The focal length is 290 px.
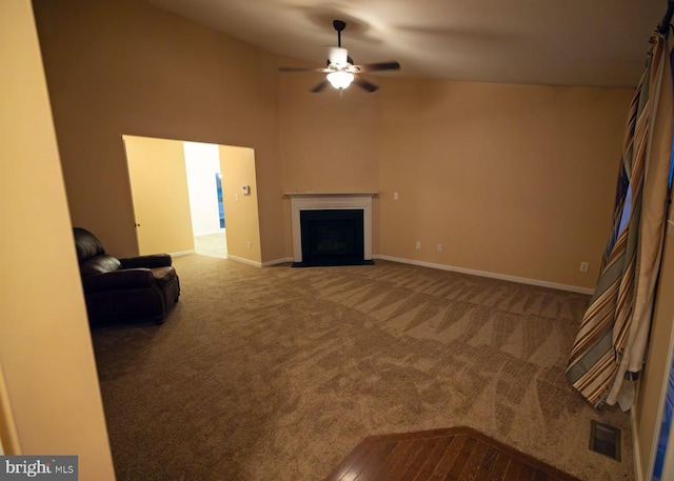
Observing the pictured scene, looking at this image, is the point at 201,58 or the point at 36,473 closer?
the point at 36,473

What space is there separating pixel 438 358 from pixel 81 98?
453cm

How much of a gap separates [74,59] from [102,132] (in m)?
0.74

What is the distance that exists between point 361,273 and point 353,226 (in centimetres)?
103

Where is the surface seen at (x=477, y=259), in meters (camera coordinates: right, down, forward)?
(2.27, 0.31, 4.70)

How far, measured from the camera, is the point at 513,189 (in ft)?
13.9

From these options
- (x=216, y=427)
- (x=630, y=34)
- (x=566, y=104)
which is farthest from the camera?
(x=566, y=104)

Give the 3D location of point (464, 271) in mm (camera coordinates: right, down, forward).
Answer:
(2126, 507, 4824)

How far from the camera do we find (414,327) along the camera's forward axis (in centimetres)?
300

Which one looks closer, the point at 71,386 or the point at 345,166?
the point at 71,386

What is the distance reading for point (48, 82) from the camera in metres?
3.01

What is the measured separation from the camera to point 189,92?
406 centimetres

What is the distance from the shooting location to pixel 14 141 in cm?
64

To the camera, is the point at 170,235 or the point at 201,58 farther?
the point at 170,235

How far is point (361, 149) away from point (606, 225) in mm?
3718

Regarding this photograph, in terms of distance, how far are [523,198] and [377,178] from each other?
2.40m

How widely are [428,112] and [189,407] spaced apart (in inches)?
199

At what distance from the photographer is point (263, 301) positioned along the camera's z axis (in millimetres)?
3736

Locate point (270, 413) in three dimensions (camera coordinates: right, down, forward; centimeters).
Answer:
(-44, 113, 189)

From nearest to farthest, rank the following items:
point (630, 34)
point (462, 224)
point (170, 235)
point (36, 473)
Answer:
point (36, 473)
point (630, 34)
point (462, 224)
point (170, 235)

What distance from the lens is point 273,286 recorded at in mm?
4273

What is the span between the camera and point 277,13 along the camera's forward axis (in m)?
3.30

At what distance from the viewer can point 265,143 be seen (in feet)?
16.6
